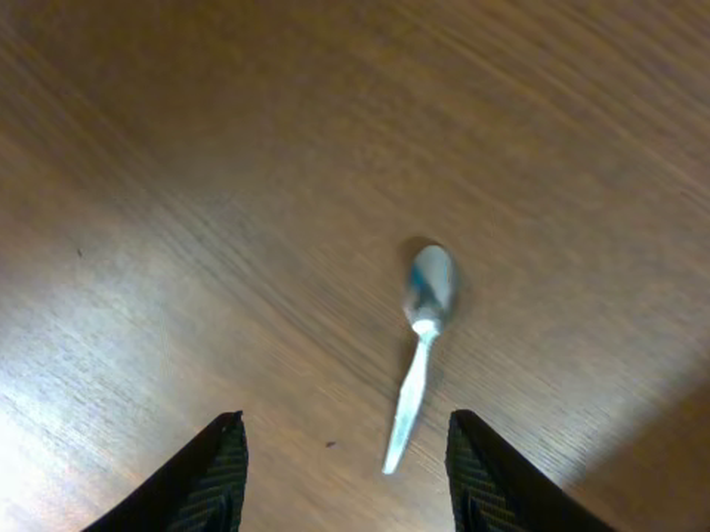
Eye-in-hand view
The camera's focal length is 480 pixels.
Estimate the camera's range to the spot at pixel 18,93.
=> Approx. 271 millimeters.
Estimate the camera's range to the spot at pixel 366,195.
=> Approx. 233 millimeters.
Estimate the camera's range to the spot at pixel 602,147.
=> Approx. 200 millimeters.
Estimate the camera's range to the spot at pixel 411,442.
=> Approx. 268 millimeters.
